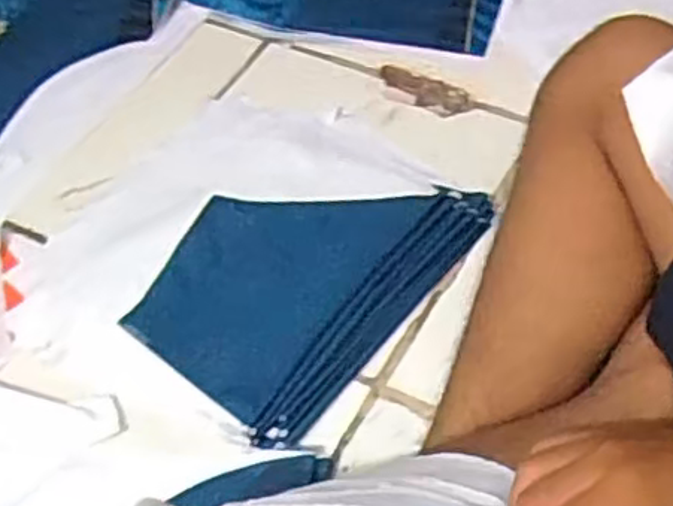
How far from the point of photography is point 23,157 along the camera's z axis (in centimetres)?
88.3

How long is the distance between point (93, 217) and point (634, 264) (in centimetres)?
49.4

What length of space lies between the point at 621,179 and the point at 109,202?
0.473m

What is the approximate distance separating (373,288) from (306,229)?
0.088 m

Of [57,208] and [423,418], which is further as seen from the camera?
[57,208]

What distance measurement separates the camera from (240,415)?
665mm

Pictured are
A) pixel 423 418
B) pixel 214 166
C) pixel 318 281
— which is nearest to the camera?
pixel 423 418

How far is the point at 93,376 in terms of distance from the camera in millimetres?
715

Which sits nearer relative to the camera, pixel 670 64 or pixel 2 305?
pixel 670 64

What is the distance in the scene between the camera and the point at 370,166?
2.602 ft

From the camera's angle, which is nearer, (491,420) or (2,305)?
(491,420)

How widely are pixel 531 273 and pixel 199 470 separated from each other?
0.282 meters

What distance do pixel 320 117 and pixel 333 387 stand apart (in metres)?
0.288

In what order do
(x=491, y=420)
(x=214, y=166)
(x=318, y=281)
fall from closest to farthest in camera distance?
(x=491, y=420)
(x=318, y=281)
(x=214, y=166)

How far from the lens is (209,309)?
729 mm

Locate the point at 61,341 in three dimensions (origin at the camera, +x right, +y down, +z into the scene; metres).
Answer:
(-0.219, 0.072, 0.741)

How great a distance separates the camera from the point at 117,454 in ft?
2.213

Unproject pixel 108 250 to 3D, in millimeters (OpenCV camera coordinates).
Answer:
(-196, -2, 798)

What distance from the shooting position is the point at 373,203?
767 millimetres

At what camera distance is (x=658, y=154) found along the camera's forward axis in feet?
1.774

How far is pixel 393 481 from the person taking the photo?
1.558 feet

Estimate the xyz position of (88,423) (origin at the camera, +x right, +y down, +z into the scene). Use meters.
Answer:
(-0.186, 0.130, 0.692)

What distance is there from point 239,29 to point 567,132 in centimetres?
46.3
